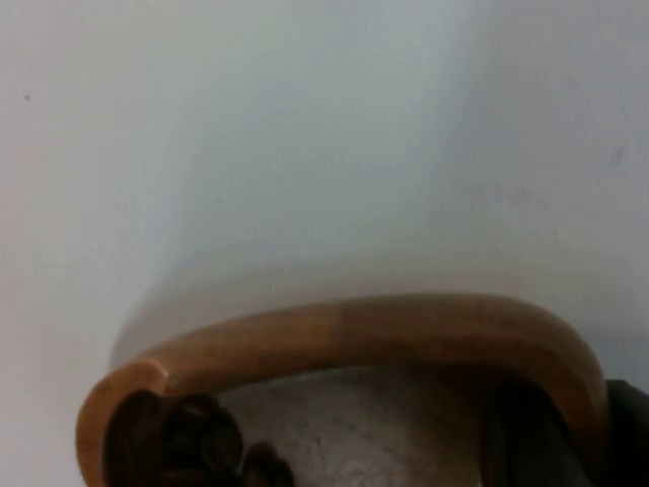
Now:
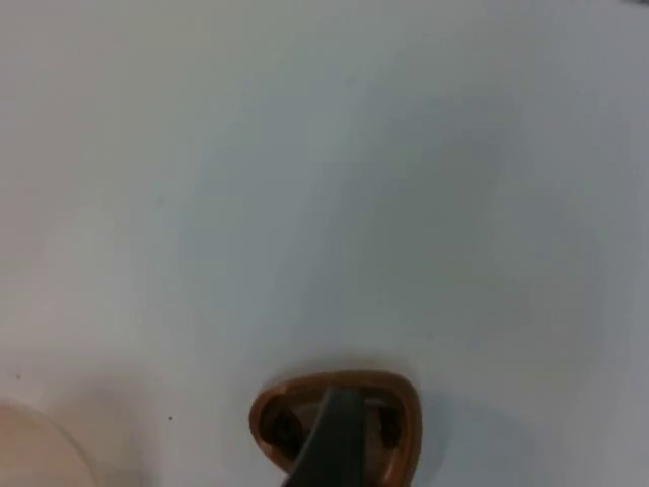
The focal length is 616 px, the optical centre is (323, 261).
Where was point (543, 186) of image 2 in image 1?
out of view
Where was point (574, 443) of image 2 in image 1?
out of view
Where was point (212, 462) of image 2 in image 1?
out of view
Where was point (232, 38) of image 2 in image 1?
out of view
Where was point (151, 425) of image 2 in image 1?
out of view
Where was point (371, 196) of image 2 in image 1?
out of view
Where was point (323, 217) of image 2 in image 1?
out of view
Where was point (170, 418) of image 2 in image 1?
out of view
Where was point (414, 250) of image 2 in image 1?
out of view
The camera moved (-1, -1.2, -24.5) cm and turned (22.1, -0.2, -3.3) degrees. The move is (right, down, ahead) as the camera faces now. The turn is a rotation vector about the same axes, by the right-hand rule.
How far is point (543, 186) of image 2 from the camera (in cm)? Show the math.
Match in image 1: out of view, so can't triangulate
Estimated depth ≈ 37.9 cm
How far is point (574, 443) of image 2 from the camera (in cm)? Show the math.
Match in image 1: out of view, so can't triangulate
Estimated depth ≈ 34.4 cm
